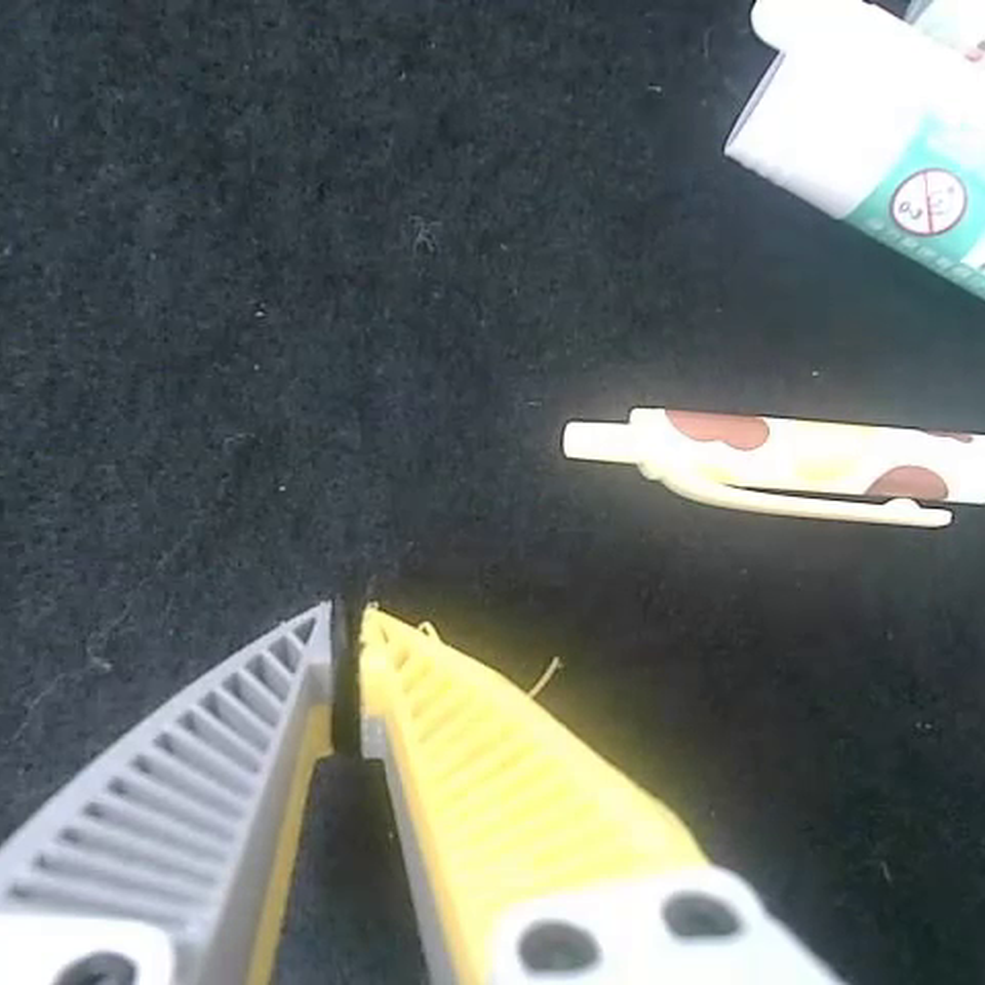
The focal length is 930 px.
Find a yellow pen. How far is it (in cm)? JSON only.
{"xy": [838, 464], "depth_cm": 13.9}
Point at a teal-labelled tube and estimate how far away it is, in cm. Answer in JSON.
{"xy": [961, 173], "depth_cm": 13.6}
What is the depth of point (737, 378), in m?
0.149
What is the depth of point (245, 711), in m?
0.105
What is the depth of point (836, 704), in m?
0.143
